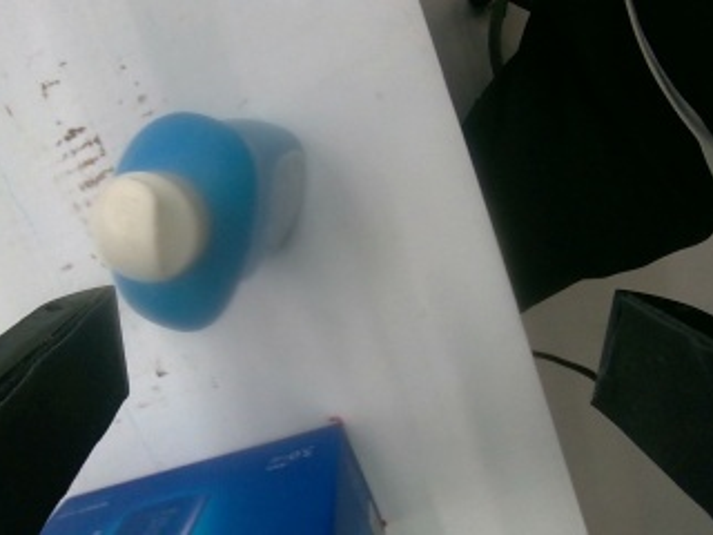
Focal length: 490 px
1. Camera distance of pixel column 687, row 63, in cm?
34.9
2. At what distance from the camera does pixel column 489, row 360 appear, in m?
0.344
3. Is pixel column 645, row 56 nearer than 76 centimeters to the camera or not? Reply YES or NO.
YES
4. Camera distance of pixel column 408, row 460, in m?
0.363
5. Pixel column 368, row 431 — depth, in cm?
35.8
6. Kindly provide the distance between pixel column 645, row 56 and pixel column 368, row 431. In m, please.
0.339
